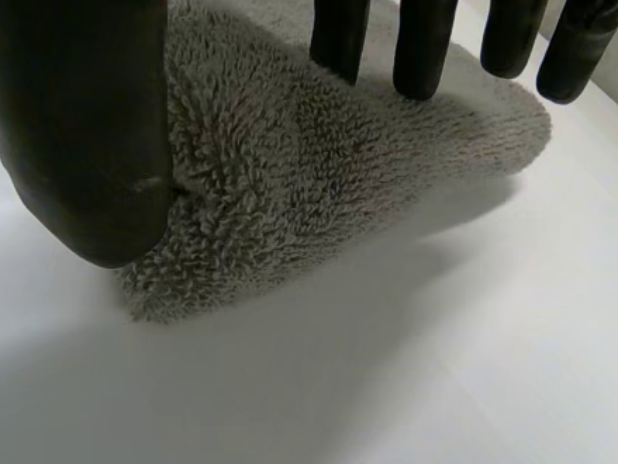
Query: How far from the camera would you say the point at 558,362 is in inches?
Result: The camera is 7.5 inches from the point at 558,362.
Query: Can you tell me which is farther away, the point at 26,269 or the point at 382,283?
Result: Probably the point at 382,283.
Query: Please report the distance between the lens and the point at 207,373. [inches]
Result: 5.2 inches from the camera.
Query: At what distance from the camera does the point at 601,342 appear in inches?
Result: About 8.4 inches.
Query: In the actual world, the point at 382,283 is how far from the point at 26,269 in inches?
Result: 3.9 inches or so.
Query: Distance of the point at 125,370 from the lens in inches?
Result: Depth: 4.9 inches.
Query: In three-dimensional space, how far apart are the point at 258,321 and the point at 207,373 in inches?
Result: Around 0.8 inches, point to point.
